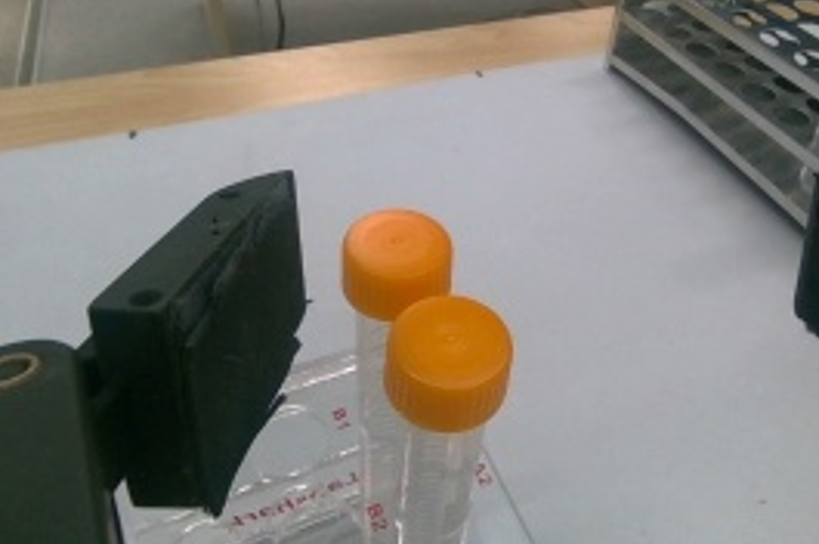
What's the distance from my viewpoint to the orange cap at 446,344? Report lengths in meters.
I'd estimate 0.109 m.

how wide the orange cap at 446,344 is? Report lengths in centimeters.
Around 1.9 cm across.

